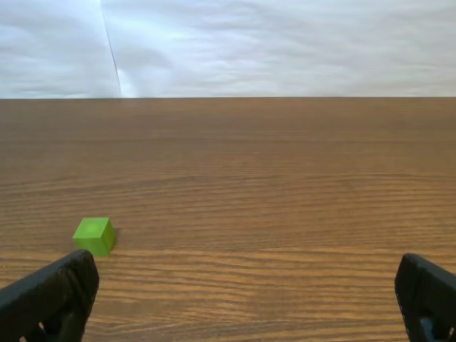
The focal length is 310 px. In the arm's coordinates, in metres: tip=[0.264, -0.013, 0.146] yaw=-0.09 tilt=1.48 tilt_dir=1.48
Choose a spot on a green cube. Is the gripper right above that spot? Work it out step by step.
Green cube: at (95, 234)
Where the gripper would land: below the image
Offset right in the image ≈ -0.142 m
Offset up in the image ≈ 0.143 m
Image right, in the arm's axes = (cos(yaw), sin(yaw)) = (cos(-0.09), sin(-0.09)) = (0.996, -0.090)
Image up, in the arm's axes = (-sin(yaw), cos(yaw)) = (0.090, 0.996)
Move = offset right × image right + offset up × image up = -0.142 × (0.996, -0.090) + 0.143 × (0.090, 0.996) = (-0.129, 0.155) m
New position = tip + move = (0.264, -0.013) + (-0.129, 0.155) = (0.135, 0.142) m
Distance to move = √((-0.129)² + 0.155²) = 0.202 m
Lined up (within 0.02 m)? 0.202 ≥ 0.02, so no
